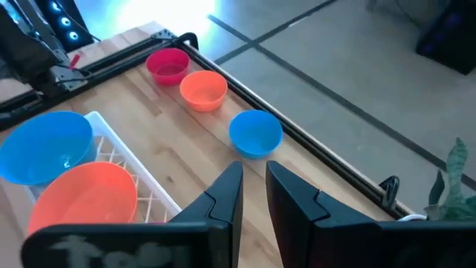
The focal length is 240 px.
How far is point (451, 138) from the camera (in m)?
1.645
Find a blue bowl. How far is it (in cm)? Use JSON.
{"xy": [255, 126], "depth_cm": 57.9}
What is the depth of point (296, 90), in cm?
187.5
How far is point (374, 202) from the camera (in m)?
0.493
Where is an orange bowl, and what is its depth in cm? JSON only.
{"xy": [90, 196], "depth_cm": 32.7}
